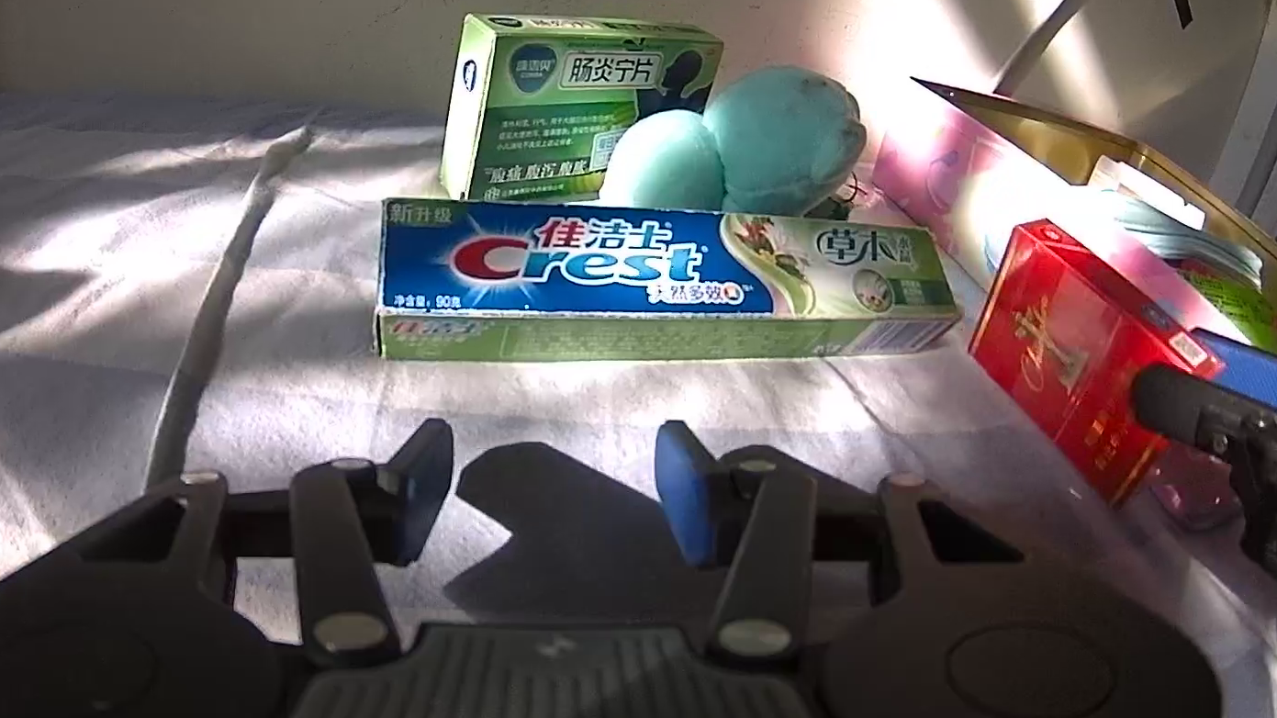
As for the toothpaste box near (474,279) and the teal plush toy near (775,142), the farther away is the teal plush toy.
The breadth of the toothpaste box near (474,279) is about 5 centimeters.
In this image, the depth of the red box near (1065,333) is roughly 19 centimeters.
